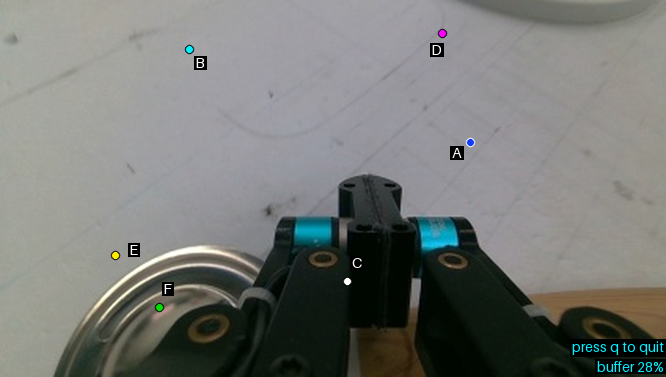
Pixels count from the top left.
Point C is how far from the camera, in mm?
Roughly 63 millimeters.

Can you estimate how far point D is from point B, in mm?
Roughly 133 millimeters.

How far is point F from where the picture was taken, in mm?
Roughly 101 millimeters.

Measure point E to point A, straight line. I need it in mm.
Roughly 145 millimeters.

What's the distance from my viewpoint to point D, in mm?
Roughly 186 millimeters.

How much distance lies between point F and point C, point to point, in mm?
Roughly 69 millimeters.

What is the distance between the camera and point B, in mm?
Roughly 167 millimeters.

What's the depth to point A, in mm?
Roughly 150 millimeters.

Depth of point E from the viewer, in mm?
Roughly 115 millimeters.

